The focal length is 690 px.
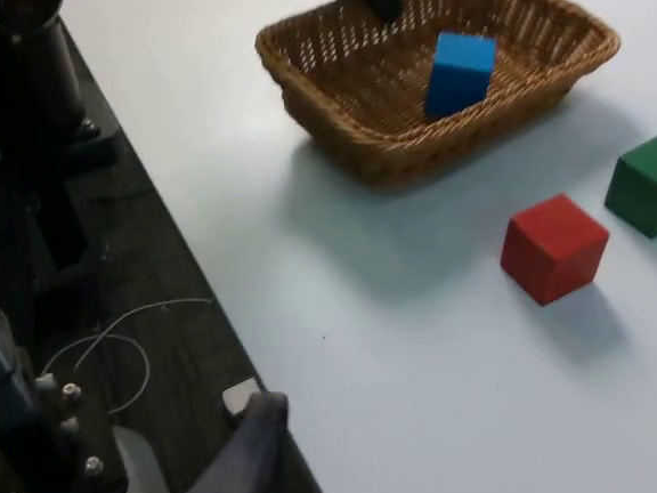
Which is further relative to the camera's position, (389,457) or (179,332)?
(179,332)

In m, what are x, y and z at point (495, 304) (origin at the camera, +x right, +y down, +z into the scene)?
(0.120, 0.042, 0.503)

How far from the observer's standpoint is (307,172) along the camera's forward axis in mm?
618

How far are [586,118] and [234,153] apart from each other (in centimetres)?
32.9

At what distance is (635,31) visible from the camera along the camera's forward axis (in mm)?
764

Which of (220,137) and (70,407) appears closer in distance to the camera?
(70,407)

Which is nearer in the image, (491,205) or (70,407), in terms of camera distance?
(70,407)

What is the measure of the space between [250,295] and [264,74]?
12.18 inches

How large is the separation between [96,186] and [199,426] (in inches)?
30.36

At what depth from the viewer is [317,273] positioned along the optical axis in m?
0.531

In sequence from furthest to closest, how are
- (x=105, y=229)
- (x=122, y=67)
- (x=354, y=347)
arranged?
(x=105, y=229) > (x=122, y=67) > (x=354, y=347)

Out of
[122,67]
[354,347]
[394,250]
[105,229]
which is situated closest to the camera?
[354,347]

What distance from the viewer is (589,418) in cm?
43.5

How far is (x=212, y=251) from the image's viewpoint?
1.814ft

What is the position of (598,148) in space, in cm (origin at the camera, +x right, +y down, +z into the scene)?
(23.8, -8.6, 62.5)

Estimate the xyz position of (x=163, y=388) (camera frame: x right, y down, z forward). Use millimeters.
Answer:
(-315, 272, 1322)

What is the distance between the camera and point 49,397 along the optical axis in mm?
319

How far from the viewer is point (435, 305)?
19.84 inches

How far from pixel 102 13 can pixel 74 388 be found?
0.627m

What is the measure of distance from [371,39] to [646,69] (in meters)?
0.277

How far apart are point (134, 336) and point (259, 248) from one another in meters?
0.944

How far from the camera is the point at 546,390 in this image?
0.450 meters

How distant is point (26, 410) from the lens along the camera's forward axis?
0.296 meters
